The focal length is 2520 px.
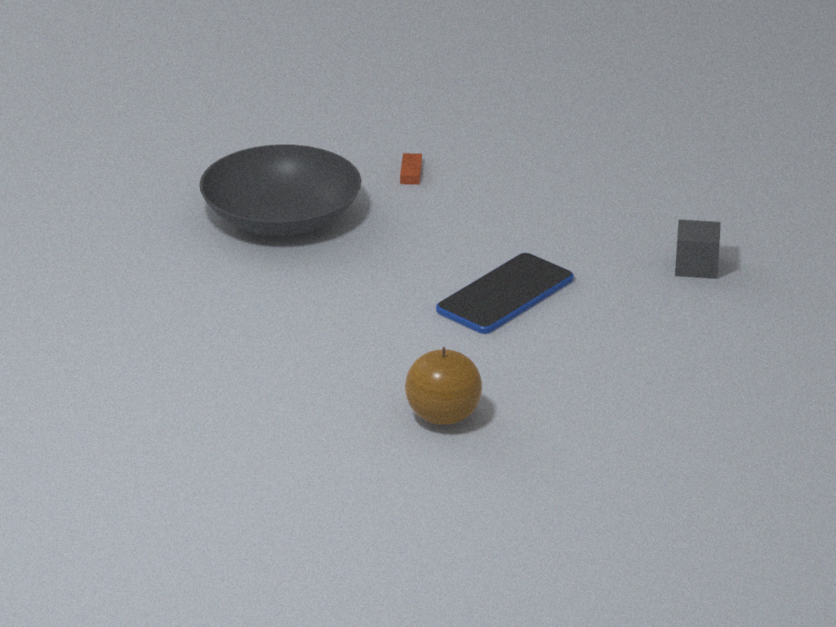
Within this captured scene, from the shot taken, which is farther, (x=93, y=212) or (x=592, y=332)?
(x=93, y=212)

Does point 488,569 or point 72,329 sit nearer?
point 488,569

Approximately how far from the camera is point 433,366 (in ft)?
7.488

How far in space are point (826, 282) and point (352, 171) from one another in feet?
1.667

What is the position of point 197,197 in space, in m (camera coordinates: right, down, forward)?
(-0.235, -0.124, 2.680)

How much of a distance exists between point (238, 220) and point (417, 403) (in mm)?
376

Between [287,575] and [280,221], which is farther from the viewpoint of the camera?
[280,221]

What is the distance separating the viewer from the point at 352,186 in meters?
2.639

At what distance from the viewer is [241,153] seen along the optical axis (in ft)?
8.793

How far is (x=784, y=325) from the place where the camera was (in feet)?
8.072

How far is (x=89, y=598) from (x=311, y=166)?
727 millimetres

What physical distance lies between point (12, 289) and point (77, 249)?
0.097 meters

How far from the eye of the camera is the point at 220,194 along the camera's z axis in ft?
8.685

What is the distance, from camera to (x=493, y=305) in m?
2.476

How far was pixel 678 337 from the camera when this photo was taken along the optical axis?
244.1 cm

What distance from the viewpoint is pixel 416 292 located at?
251.3 centimetres

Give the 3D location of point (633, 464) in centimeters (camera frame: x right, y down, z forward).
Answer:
(19.3, 13.5, 226.0)

